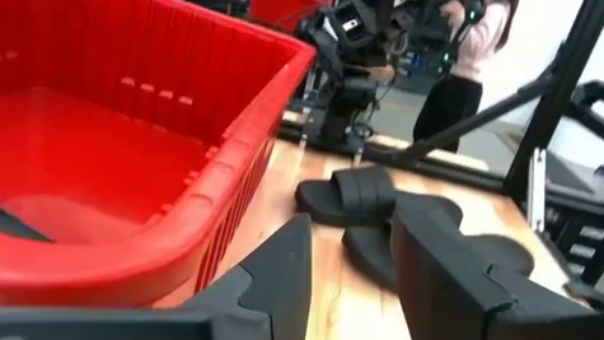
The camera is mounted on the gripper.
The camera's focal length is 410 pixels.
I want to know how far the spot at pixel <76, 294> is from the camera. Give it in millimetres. 114 millimetres.
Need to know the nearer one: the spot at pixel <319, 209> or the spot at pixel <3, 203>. The spot at pixel <3, 203>.
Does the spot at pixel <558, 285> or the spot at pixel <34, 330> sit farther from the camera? The spot at pixel <558, 285>.
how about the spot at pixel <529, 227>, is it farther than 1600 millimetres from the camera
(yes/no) No.
